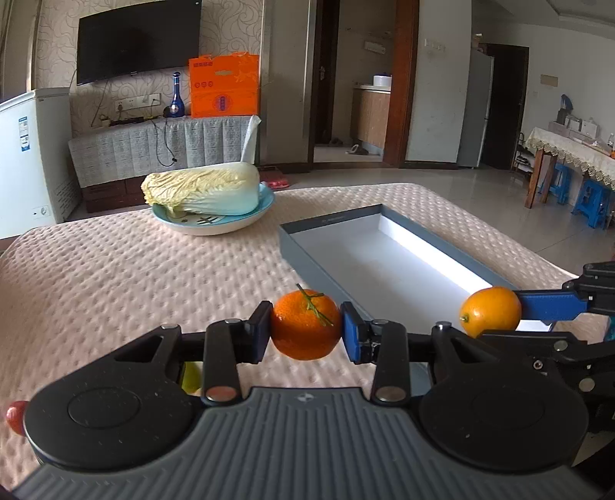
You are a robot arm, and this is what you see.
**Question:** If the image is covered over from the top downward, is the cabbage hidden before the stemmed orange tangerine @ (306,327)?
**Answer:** yes

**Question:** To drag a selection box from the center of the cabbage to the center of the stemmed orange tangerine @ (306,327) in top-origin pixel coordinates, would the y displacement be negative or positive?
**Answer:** positive

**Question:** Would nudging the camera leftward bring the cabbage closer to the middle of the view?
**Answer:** yes

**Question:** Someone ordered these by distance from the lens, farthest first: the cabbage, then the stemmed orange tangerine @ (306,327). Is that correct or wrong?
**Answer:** correct

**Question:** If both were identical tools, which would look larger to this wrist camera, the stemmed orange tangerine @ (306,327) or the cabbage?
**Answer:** the stemmed orange tangerine

